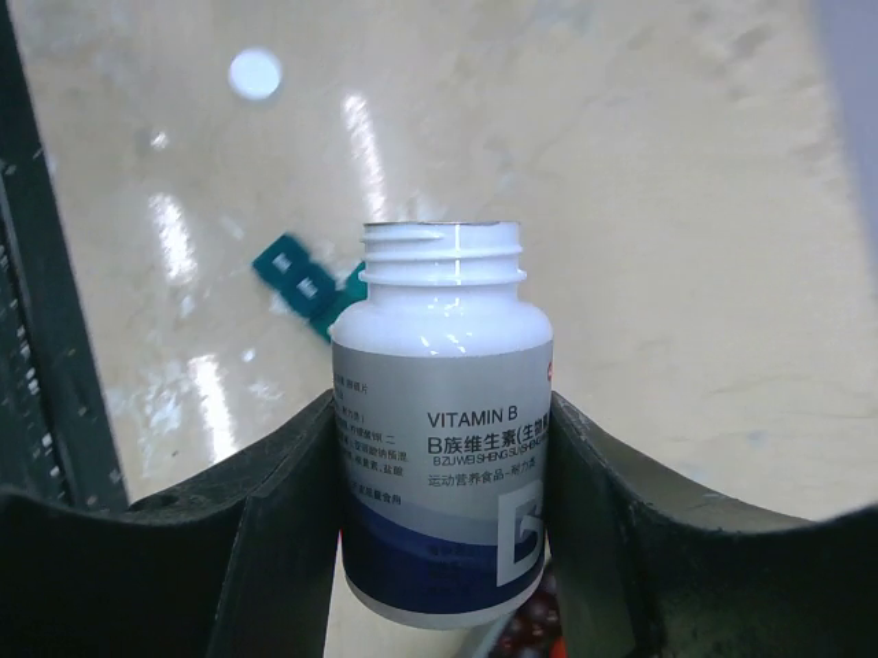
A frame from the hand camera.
> Give me the width of the uncapped white vitamin bottle @ (441,411), please. (in mm) Leave out the unit.
46
> How long is the uncapped white vitamin bottle @ (441,411), as best you can tell (mm)? Leave out the unit.
83
> The uncapped white vitamin bottle @ (441,411) vs the strip @ (309,281), which is nearer the lens?
uncapped white vitamin bottle
